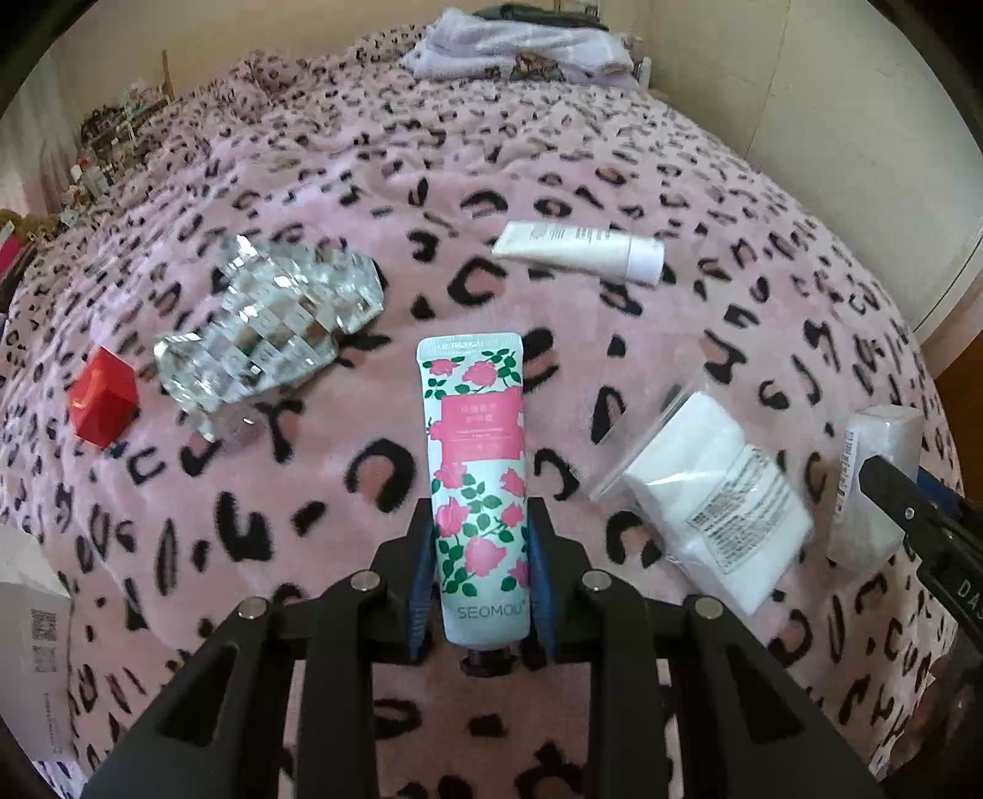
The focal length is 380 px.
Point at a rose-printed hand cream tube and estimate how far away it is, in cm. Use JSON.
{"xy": [477, 431], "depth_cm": 11.3}
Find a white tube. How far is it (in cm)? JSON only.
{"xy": [581, 252], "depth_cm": 20.6}
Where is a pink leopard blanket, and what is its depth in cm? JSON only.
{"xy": [615, 154], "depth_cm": 32.0}
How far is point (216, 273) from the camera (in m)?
0.234
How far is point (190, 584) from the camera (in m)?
0.132
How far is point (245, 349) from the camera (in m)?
0.157
